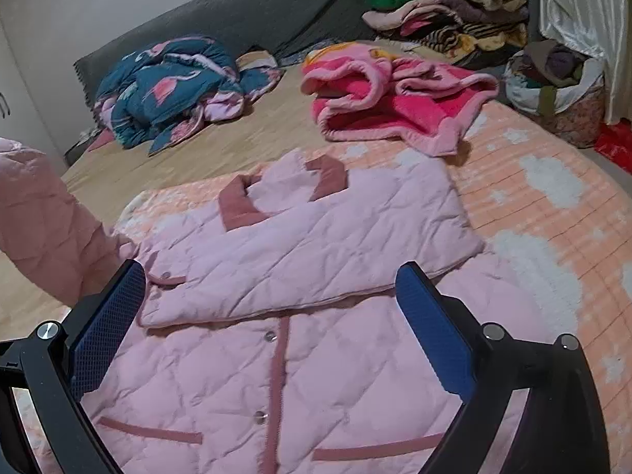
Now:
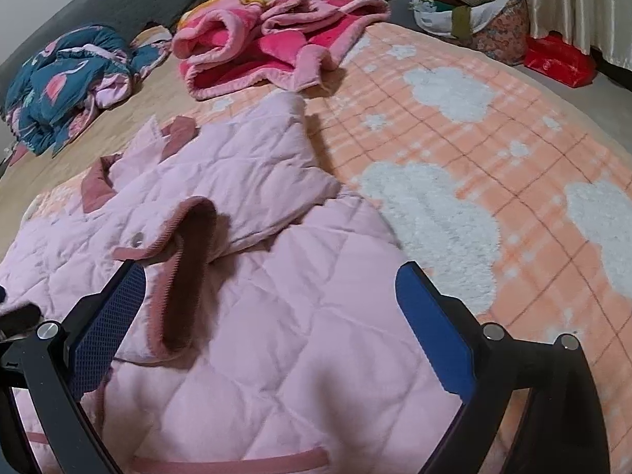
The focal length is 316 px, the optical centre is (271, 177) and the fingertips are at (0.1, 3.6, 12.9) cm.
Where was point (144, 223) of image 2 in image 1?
[329, 251]
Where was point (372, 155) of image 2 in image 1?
[499, 224]
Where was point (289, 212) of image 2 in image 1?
[455, 260]
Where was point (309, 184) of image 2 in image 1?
[468, 240]
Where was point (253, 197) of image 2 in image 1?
[428, 245]
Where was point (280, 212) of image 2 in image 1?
[449, 259]
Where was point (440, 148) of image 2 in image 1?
[546, 226]
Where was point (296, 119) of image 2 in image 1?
[451, 186]
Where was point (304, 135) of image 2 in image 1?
[458, 200]
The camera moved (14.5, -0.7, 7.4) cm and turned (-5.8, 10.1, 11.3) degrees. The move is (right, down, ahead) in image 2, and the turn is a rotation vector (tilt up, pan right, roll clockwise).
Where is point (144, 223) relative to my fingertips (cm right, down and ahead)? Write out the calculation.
In image 1: (329, 251)
Lens distortion: too large to triangulate
Depth by eye ≈ 26.7 cm
Right of the camera ≈ -11.5 cm
Down from the camera ≈ 4.2 cm
Offset = (right, down, depth) - fingertips = (-11.5, 4.2, 26.7) - (0.1, 3.6, 12.9) = (-11.6, 0.6, 13.8) cm
Between the fingers? no
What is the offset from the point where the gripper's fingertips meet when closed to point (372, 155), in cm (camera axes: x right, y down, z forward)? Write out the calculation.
In image 1: (499, 224)
Lens distortion: too large to triangulate
Depth by eye ≈ 33.0 cm
Right of the camera ≈ 11.0 cm
Down from the camera ≈ -2.4 cm
Offset = (right, down, depth) - fingertips = (11.0, -2.4, 33.0) - (0.1, 3.6, 12.9) = (10.9, -6.0, 20.1) cm
Between the fingers? no
